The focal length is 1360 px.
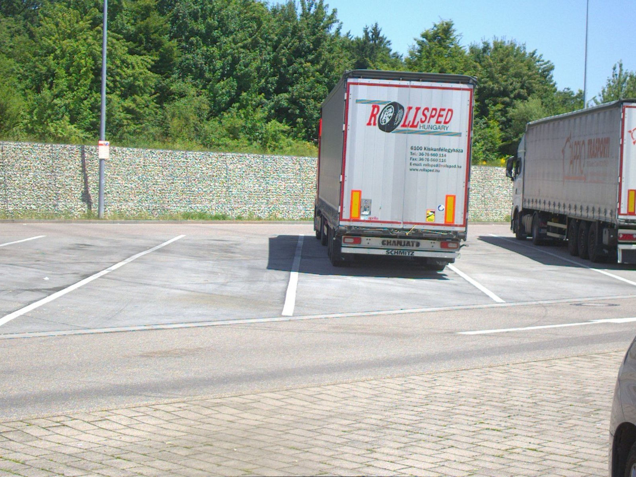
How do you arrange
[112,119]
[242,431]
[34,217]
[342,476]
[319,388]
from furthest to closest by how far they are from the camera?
1. [112,119]
2. [34,217]
3. [319,388]
4. [242,431]
5. [342,476]

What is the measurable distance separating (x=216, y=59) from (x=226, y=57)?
0.80 meters

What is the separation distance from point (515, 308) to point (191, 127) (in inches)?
1308

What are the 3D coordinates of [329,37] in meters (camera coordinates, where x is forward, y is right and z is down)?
(61.09, 0.50, -8.94)

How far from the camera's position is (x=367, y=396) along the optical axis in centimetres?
989

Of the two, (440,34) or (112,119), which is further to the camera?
(440,34)

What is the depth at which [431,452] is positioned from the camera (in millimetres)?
7904

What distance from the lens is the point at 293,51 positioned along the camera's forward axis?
5955 cm

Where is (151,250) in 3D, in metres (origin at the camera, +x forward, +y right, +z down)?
(31.91, -3.91, 0.28)

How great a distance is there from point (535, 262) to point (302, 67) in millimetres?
28270

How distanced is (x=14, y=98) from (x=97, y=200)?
4.74 meters

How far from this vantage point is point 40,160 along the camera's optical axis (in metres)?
46.9

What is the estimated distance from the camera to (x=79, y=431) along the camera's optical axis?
815 centimetres

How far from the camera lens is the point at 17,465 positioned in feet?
23.9

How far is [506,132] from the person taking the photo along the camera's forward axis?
227 feet

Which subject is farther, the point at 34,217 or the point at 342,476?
the point at 34,217

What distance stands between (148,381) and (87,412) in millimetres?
1814

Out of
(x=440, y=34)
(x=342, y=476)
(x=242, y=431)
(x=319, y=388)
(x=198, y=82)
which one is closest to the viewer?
(x=342, y=476)

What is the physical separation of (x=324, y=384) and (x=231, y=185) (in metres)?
41.8

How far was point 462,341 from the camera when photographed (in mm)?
15520

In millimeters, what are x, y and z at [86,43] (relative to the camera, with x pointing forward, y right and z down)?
(51139, -8680, -7275)

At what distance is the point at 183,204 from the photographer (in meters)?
51.0

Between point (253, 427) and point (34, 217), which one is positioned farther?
point (34, 217)
